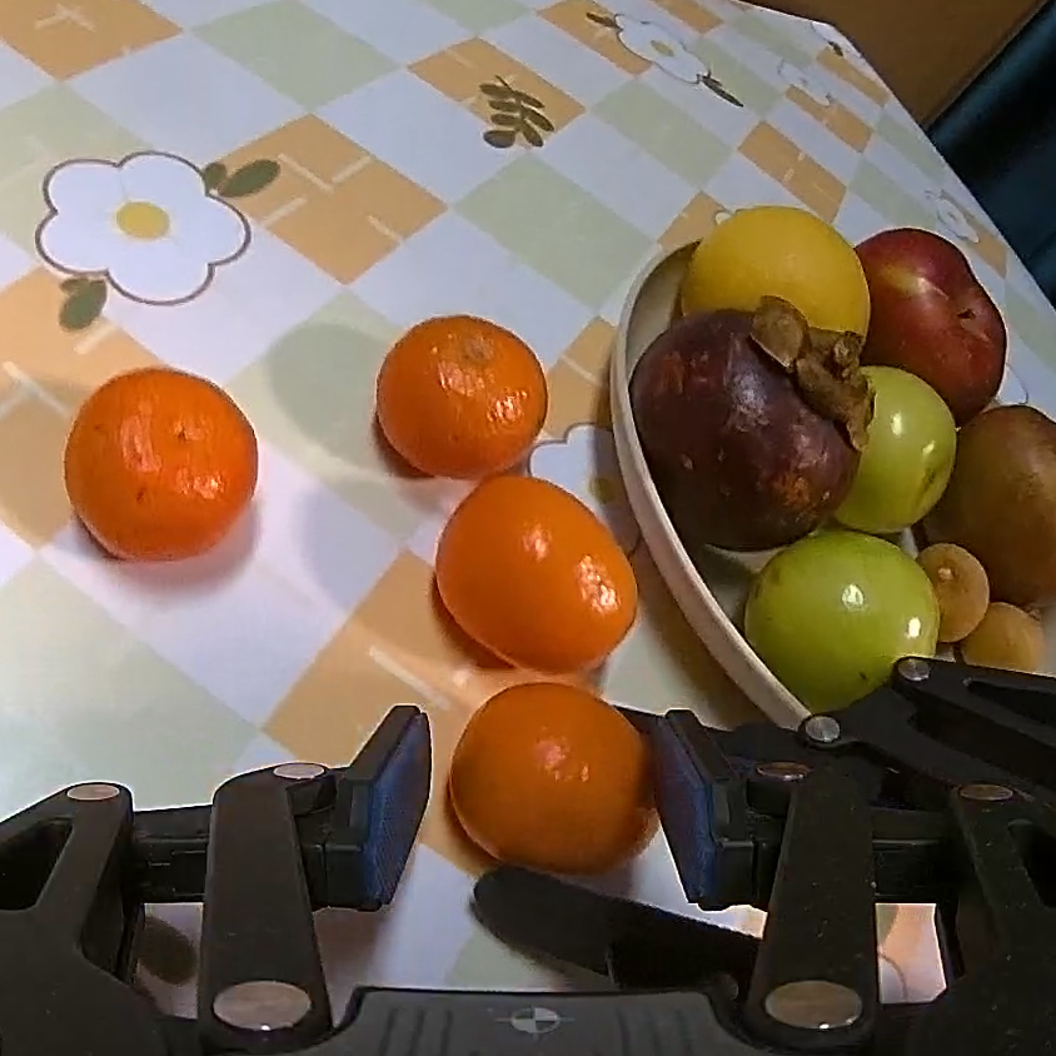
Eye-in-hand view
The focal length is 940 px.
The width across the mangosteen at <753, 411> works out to 53 mm.
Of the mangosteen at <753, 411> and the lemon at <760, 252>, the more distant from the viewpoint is the lemon.
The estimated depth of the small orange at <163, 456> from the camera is 152 mm.
